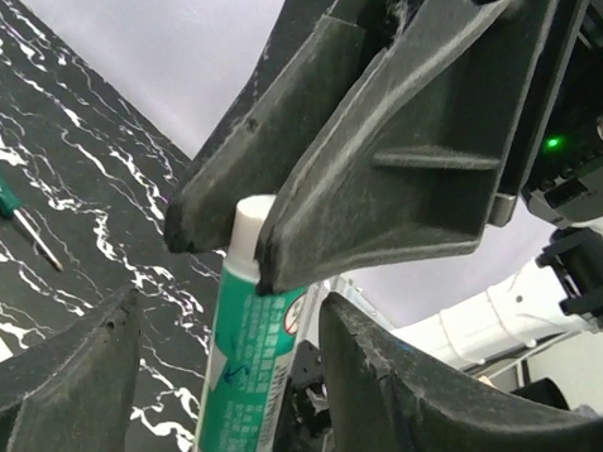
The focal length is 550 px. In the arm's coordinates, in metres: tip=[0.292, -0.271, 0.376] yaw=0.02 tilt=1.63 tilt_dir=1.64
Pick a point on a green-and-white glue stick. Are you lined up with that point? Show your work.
Green-and-white glue stick: at (248, 365)
Spot straight below the gripper: (227, 296)
Gap right in the image ≈ -0.006 m, ignoring height (the point only appears right of the landing spot because of the viewpoint)
Gap up in the image ≈ -0.031 m
Image right, in the arm's axes = (cos(yaw), sin(yaw)) = (cos(0.02), sin(0.02)) = (1.000, 0.020)
Image up, in the arm's axes = (-sin(yaw), cos(yaw)) = (-0.020, 1.000)
Move = gap right · image right + gap up · image up = -0.006 · (1.000, 0.020) + (-0.031) · (-0.020, 1.000) = (-0.005, -0.031) m
Goal = tip + move = (0.292, -0.271) + (-0.005, -0.031) = (0.287, -0.302) m
Distance to move = √((-0.005)² + (-0.031)²) = 0.031 m
Lined up (within 0.02 m)? 0.031 ≥ 0.02, so no
